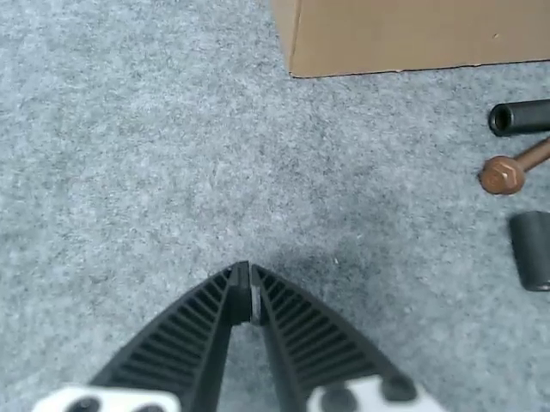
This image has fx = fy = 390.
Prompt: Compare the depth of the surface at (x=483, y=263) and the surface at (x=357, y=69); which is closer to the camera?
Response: the surface at (x=483, y=263)

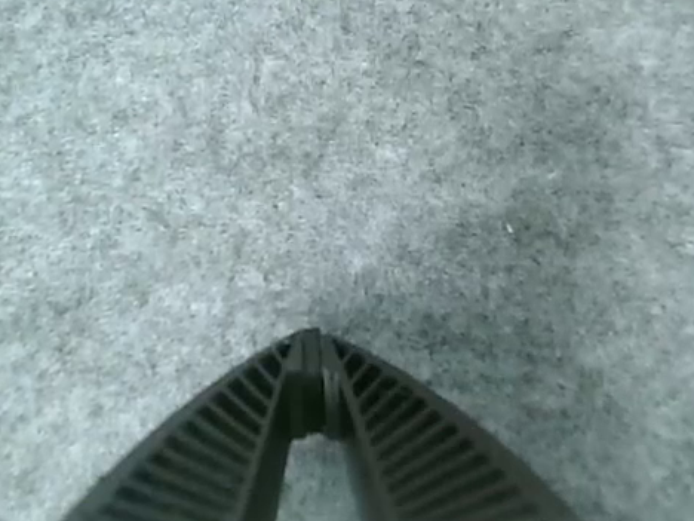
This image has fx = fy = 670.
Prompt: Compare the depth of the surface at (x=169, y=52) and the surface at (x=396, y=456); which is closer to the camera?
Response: the surface at (x=396, y=456)

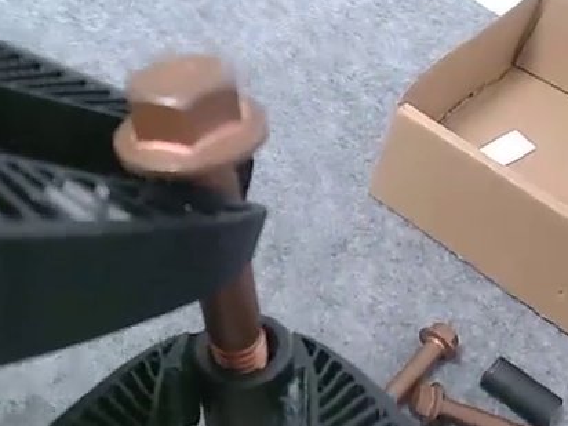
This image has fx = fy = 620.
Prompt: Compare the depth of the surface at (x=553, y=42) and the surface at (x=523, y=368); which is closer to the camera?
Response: the surface at (x=523, y=368)

